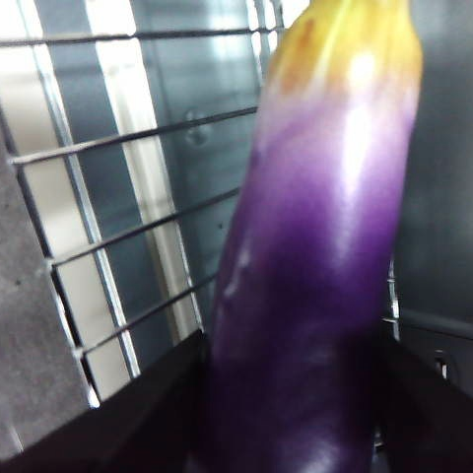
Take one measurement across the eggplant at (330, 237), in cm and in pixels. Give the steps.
True size ≈ 3.4 cm
Endpoints: (231, 224), (391, 246)
Size in pixels = √((391 − 231)² + (246 − 224)²) = 162 px
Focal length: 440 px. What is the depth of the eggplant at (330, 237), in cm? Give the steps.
Distance = focal length × true size ÷ size in pixels = 440 × 3.4 ÷ 162 = 9.2 cm
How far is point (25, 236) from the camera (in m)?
0.168
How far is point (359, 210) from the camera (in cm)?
8.7
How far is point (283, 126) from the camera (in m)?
0.088
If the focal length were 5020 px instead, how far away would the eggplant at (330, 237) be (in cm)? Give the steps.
Distance = focal length × true size ÷ size in pixels = 5020 × 3.4 ÷ 162 = 105.4 cm
